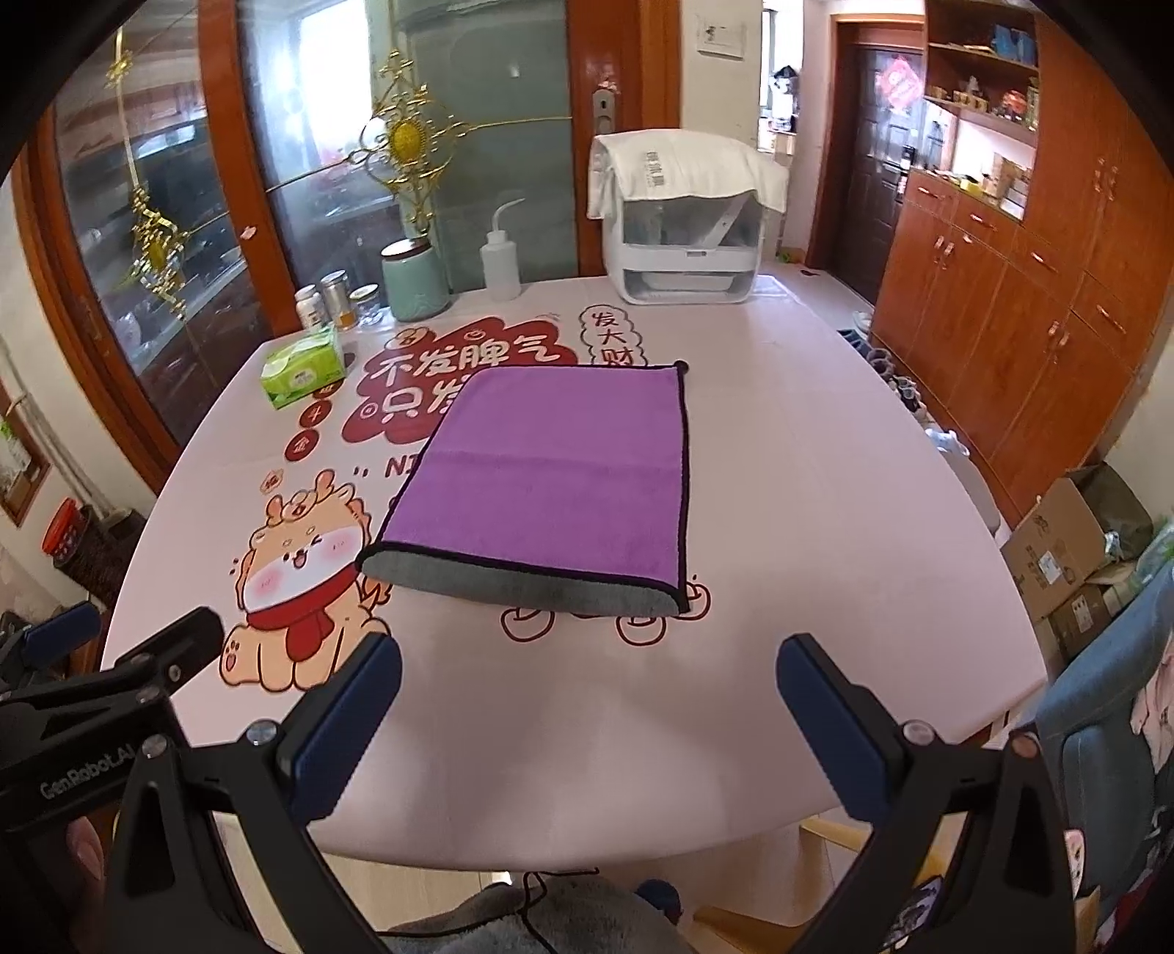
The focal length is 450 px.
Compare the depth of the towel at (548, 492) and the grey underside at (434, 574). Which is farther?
The towel

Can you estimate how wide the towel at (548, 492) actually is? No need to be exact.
30 centimetres

